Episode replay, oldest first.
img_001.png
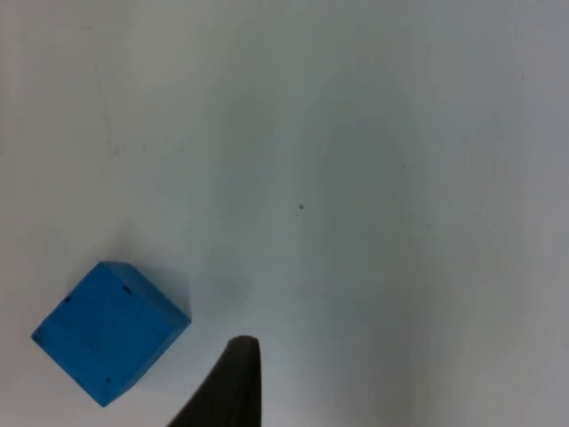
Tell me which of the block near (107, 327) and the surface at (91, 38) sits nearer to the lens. The block near (107, 327)
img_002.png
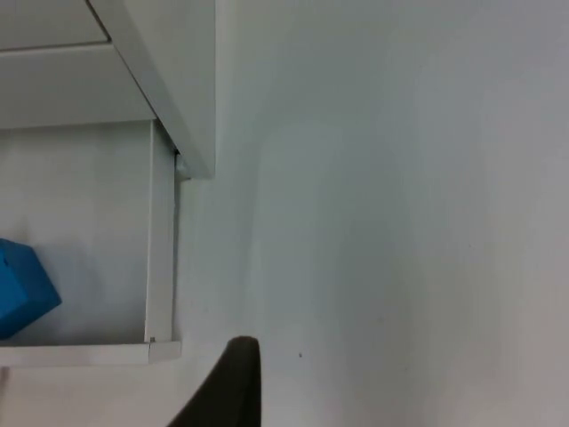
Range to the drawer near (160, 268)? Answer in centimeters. About 39 centimeters
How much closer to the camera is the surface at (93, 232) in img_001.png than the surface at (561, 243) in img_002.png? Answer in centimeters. 9 centimeters
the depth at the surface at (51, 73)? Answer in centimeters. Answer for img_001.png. About 32 centimeters
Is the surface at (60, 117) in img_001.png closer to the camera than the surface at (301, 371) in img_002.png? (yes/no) Yes
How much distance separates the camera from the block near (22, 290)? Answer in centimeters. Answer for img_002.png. About 36 centimeters
